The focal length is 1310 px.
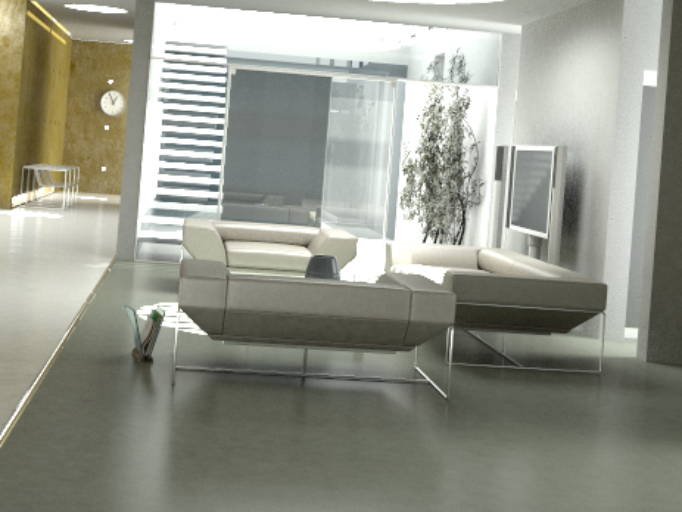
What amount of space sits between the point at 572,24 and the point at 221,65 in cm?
398

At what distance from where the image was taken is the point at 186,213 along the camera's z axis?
1365 cm

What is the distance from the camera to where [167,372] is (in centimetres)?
725

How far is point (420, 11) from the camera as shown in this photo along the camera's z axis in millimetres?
12466

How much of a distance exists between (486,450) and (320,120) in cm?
814

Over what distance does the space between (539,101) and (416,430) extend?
6565 mm

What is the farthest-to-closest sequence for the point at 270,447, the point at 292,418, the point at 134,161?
the point at 134,161
the point at 292,418
the point at 270,447

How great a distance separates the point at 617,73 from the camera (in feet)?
32.8

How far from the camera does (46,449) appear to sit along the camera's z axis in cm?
532

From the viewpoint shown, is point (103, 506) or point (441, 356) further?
point (441, 356)

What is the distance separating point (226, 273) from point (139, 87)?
22.1ft

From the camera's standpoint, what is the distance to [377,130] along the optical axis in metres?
13.8

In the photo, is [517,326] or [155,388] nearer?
[155,388]

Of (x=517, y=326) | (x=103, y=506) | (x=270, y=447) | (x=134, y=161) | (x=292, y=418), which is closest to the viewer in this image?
(x=103, y=506)

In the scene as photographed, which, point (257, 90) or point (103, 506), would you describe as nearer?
point (103, 506)

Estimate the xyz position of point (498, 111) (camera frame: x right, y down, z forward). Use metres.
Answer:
(1.69, -1.55, 13.94)

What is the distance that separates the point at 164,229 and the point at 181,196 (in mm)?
383

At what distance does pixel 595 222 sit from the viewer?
1036 centimetres

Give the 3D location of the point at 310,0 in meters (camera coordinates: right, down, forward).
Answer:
(-0.30, -2.43, 12.31)

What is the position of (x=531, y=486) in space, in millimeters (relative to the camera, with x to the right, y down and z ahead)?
(762, 916, 5338)

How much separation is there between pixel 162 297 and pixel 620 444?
17.1 ft

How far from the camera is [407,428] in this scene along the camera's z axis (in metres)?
6.26

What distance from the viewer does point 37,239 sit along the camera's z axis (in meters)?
15.3
